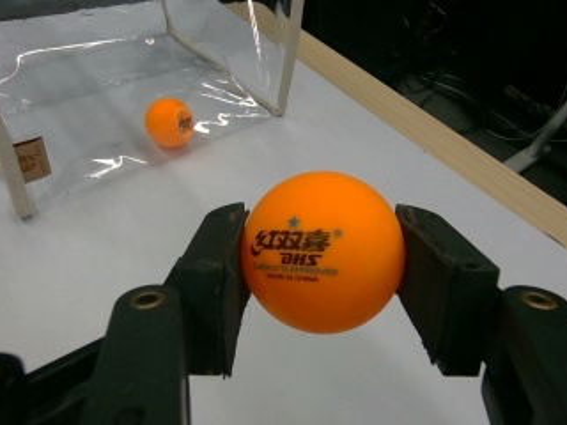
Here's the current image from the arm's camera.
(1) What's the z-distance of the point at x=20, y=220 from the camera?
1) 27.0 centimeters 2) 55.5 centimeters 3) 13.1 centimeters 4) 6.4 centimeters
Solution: 1)
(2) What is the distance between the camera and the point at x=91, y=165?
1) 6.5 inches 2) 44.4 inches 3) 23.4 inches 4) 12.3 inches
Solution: 4)
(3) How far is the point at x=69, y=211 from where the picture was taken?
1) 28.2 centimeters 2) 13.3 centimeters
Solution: 1)
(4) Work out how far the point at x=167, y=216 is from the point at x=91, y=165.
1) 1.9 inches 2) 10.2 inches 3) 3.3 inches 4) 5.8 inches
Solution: 3)
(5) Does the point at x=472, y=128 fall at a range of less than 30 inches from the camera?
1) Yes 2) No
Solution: 2)
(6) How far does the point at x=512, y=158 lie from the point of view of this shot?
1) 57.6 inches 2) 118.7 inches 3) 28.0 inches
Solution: 1)
